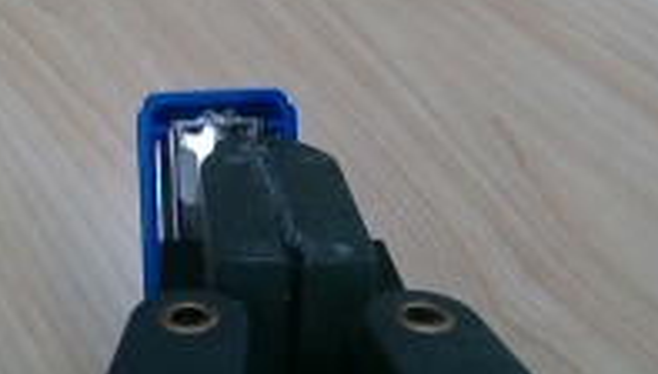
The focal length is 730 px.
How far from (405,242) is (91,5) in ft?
0.470

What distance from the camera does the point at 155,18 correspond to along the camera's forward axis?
0.254 m

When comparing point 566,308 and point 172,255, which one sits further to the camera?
point 566,308

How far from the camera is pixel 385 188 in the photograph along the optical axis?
0.721 feet

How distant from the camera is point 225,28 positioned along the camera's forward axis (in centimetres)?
25.4

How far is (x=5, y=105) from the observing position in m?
0.226

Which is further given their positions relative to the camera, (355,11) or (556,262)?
(355,11)

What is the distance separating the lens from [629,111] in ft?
0.803

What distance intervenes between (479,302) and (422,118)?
63 mm

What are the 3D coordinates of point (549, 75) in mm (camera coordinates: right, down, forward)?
(70, -37, 251)

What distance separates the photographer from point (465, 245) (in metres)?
0.211

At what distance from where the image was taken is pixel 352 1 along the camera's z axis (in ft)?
0.872

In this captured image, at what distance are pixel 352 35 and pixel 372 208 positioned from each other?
7.2 centimetres

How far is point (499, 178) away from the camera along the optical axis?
0.225m

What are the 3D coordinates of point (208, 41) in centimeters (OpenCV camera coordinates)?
(-4.2, -5.1, 24.9)

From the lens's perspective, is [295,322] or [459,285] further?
[459,285]
